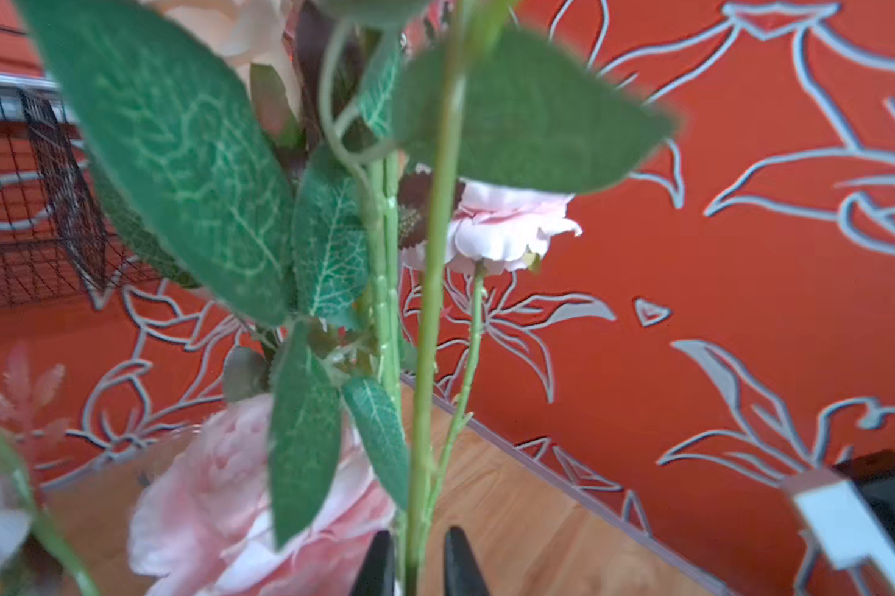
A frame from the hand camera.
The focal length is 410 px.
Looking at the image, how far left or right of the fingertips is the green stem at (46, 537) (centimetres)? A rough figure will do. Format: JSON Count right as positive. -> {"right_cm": -9}
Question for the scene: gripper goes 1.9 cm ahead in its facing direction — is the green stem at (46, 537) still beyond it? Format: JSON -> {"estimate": false}
